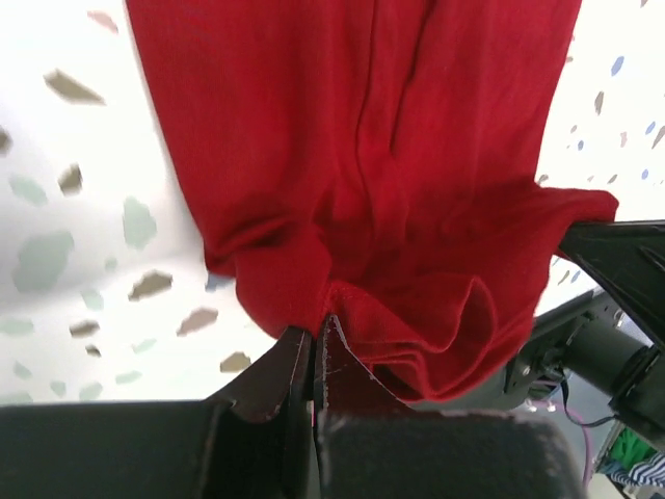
In this image, which is closer: the spot at pixel (33, 46) or the spot at pixel (447, 358)?

the spot at pixel (33, 46)

Measure how far the spot at pixel (65, 285) and the spot at pixel (71, 66) are from each other.

3.2 inches

I want to know how far the spot at pixel (126, 212) is from the camera.

6.2 inches

Out of the spot at pixel (65, 285) and the spot at pixel (71, 66), which is closer in?

the spot at pixel (71, 66)

